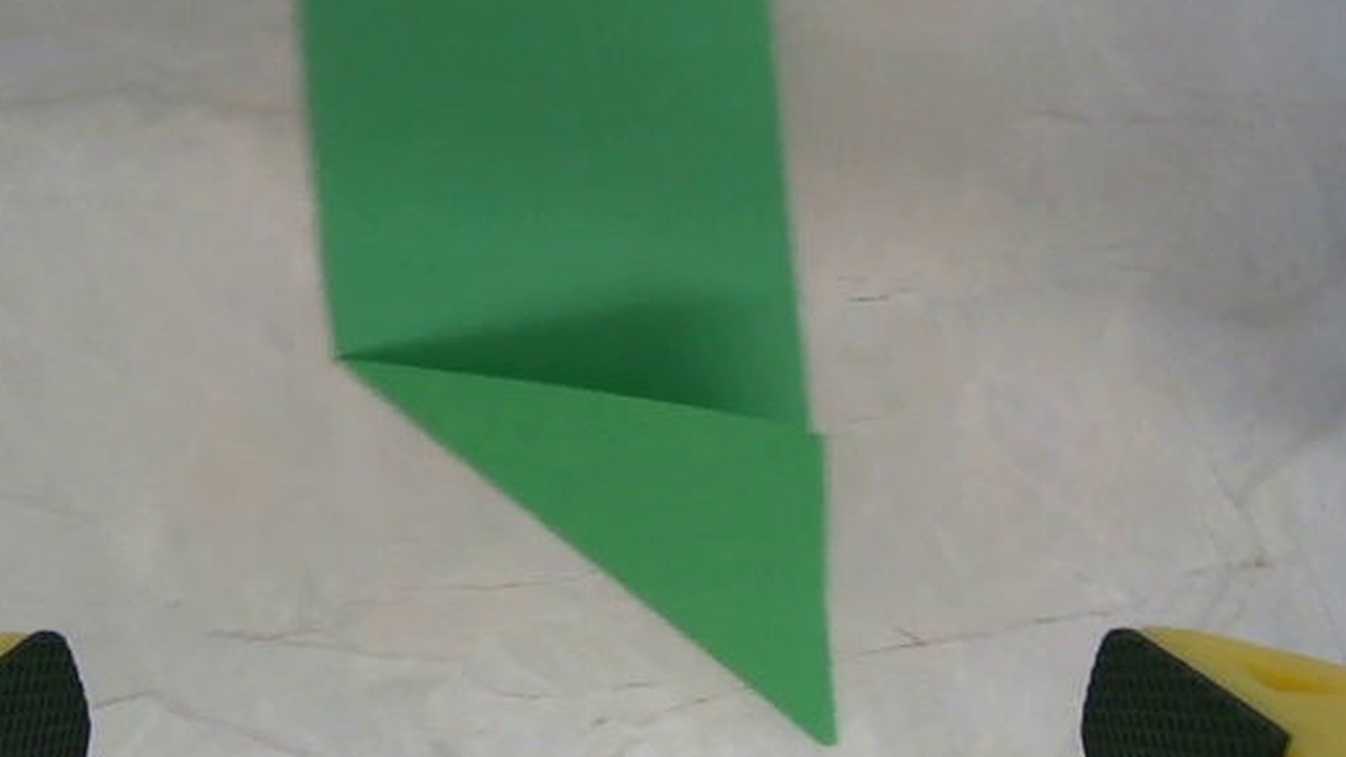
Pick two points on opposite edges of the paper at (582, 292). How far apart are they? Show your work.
Real span ≈ 10.1 cm
Edge pixels: (331, 323), (792, 268)
Span in pixels = √((792 - 331)² + (323 - 268)²) = 464 px
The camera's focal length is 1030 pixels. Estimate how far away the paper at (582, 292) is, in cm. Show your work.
Distance from the camera = focal length × real span / span in pixels = 1030 × 10.1 / 464 = 22.4 cm
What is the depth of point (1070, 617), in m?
0.245
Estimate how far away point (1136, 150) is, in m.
0.251
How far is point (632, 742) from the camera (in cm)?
22.1
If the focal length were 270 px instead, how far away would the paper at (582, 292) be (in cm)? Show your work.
Distance from the camera = focal length × real span / span in pixels = 270 × 10.1 / 464 = 5.9 cm
